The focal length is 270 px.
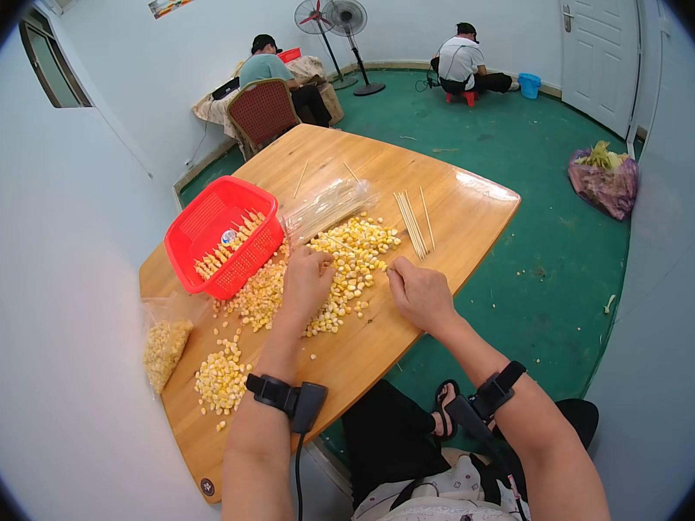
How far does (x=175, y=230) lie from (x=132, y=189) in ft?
5.76

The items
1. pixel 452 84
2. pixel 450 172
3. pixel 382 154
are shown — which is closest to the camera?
pixel 450 172

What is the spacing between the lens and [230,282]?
0.45 metres

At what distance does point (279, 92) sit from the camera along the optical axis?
1.37 metres

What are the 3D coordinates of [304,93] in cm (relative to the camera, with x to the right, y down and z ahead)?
(-33.8, -132.2, 179.5)

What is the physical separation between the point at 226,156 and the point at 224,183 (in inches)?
107.57

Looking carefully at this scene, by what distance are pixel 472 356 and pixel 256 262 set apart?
1.275 ft

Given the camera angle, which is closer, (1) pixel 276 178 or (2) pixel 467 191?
(2) pixel 467 191

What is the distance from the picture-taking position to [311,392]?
298 mm

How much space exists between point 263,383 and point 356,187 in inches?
15.14

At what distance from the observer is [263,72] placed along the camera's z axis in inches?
57.20

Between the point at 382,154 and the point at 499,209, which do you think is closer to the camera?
the point at 499,209

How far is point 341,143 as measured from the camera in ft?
2.22

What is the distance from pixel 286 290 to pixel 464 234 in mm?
287

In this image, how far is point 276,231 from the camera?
49.6cm

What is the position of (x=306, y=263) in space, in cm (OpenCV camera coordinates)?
(-5.6, 0.4, 36.0)

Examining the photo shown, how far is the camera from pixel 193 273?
51.5 centimetres

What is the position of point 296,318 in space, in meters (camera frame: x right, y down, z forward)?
(-0.064, 0.073, 0.330)

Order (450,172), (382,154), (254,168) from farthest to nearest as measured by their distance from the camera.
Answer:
(254,168)
(382,154)
(450,172)

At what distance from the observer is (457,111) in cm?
197.5

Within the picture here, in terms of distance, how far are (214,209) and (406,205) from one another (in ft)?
1.64

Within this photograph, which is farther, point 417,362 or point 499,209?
point 417,362

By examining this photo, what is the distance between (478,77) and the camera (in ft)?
5.99
